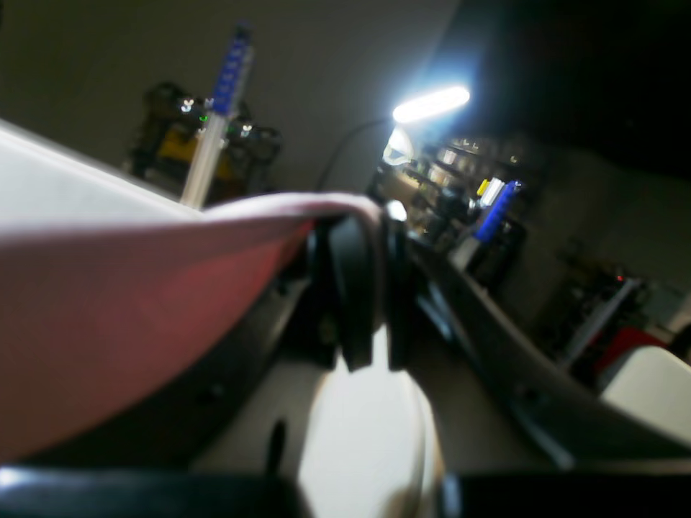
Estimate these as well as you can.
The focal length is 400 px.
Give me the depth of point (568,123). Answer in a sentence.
Point (568,123) sits about 3.13 m away.
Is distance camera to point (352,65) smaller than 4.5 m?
Yes
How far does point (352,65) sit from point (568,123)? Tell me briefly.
Straight line: 1.94 m.
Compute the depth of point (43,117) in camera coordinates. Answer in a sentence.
It's 2.21 m away.
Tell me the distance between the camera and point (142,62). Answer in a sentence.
The depth is 2.24 m.
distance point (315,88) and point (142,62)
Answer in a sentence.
I get 0.95 m.
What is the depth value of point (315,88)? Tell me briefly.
Around 2.41 m.
